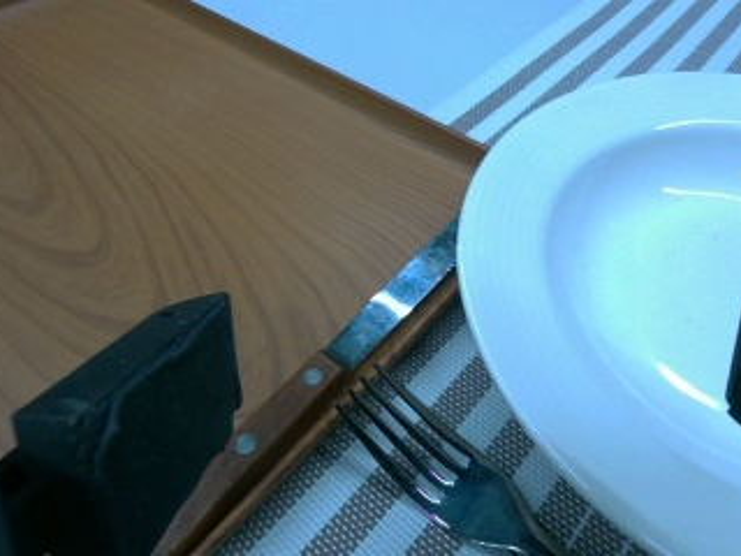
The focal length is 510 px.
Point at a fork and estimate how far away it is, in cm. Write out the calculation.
Position in the image: (464, 492)
Opposite edges: (422, 507), (478, 451)
Span in the image = √((478 - 422)² + (507 - 451)²) = 79 px
Real span ≈ 2.3 cm
Depth = focal length · real span / span in the image = 510 · 2.3 / 79 = 14.8 cm
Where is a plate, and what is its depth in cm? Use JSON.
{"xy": [684, 191], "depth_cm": 21.1}
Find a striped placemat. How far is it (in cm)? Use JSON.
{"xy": [336, 510], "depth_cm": 14.7}
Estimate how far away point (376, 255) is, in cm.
20.1
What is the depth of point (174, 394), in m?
0.068
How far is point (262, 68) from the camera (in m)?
0.284
